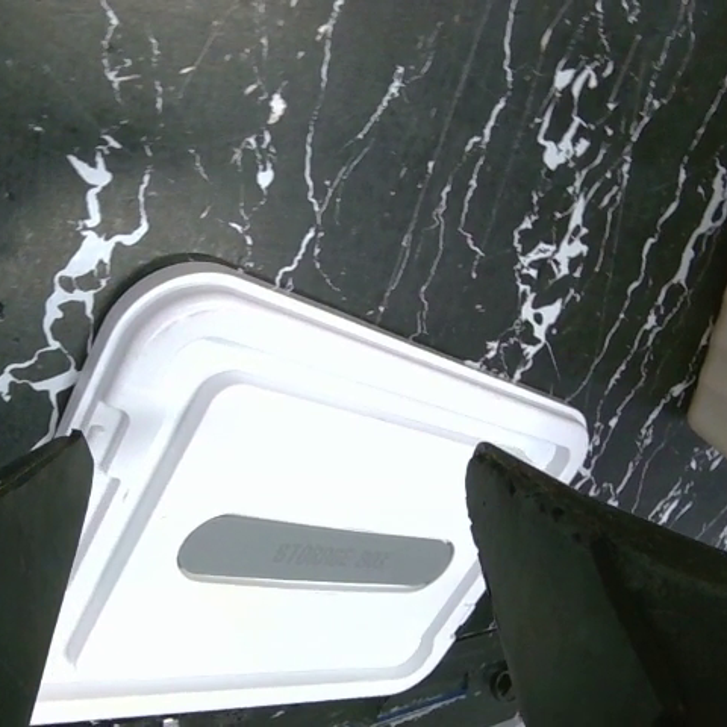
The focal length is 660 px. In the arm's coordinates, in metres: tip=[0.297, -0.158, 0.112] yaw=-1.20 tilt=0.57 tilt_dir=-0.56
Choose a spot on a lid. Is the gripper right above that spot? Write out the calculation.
Lid: pixel (274, 586)
Where the gripper would land: (159, 303)
Gap right in the picture ≈ 0.039 m
Gap up in the picture ≈ -0.153 m
Picture right, in the arm's axes = (cos(yaw), sin(yaw)) = (cos(-1.20), sin(-1.20)) = (0.362, -0.932)
Picture up, in the arm's axes = (-sin(yaw), cos(yaw)) = (0.932, 0.362)
Move = gap right · picture right + gap up · picture up = 0.039 · (0.362, -0.932) + (-0.153) · (0.932, 0.362) = (-0.128, -0.092) m
Goal = tip + move = (0.297, -0.158) + (-0.128, -0.092) = (0.169, -0.250) m
Distance to move = √((-0.128)² + (-0.092)²) = 0.158 m
Lined up (within 0.02 m)? 0.158 ≥ 0.02, so no
